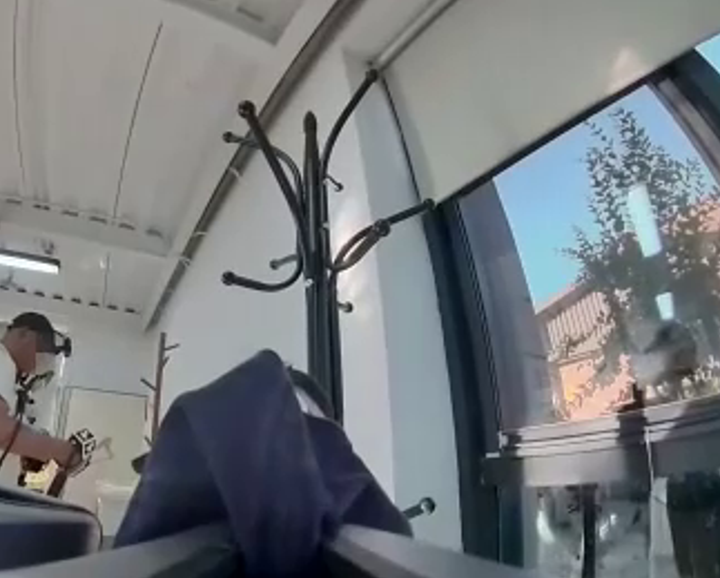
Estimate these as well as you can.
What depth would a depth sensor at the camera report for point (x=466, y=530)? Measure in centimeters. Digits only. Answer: 61.9
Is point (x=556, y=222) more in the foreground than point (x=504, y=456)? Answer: nope
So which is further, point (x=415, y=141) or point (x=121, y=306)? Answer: point (x=121, y=306)
